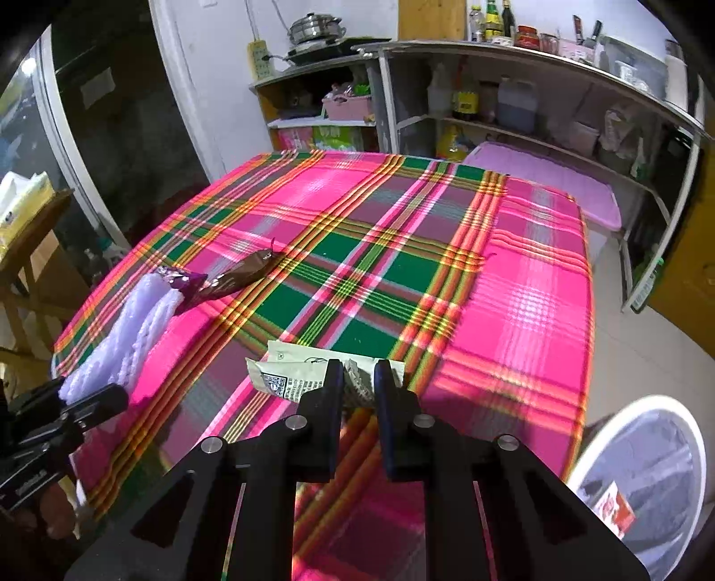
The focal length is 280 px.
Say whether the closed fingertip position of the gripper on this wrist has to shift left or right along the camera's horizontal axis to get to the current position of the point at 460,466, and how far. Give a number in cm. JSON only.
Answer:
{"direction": "right", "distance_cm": 2.6}

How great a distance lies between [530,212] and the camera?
0.786ft

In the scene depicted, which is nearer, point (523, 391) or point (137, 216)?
point (523, 391)

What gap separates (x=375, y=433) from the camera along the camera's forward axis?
13.8 cm

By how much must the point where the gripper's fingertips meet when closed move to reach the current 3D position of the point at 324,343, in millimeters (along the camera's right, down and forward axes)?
(-22, -7, 53)

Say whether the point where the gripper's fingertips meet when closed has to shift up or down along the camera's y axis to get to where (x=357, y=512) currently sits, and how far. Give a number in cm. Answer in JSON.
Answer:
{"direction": "down", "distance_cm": 7.2}

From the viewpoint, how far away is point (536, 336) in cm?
15.4

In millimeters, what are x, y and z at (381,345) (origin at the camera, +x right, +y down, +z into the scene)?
(17, 29, 174)

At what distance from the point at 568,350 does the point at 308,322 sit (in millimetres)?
186

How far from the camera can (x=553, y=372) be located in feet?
0.447

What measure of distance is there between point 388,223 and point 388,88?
0.789 metres

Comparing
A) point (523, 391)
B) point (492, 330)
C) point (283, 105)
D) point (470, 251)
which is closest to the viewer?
point (523, 391)

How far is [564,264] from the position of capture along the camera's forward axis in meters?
0.188

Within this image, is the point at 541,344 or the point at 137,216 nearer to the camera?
the point at 541,344

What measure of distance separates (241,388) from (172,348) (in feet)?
0.298

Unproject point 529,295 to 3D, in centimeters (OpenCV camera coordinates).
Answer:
(13.0, -0.3, 17.6)

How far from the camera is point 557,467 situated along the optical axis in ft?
0.327

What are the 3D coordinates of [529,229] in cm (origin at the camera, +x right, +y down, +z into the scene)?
(17.0, -7.0, 22.4)

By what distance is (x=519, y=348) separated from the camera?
0.152m

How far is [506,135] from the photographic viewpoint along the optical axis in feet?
2.687

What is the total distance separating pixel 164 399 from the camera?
167 mm

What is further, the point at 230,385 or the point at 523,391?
the point at 230,385

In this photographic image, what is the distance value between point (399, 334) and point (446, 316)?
0.114ft

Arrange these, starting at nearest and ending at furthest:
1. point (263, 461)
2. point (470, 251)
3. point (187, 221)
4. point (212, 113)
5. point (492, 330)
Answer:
1. point (263, 461)
2. point (492, 330)
3. point (470, 251)
4. point (187, 221)
5. point (212, 113)

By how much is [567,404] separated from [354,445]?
0.428 ft

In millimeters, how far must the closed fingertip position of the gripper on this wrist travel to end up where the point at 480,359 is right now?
79

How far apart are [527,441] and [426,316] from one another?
0.106m
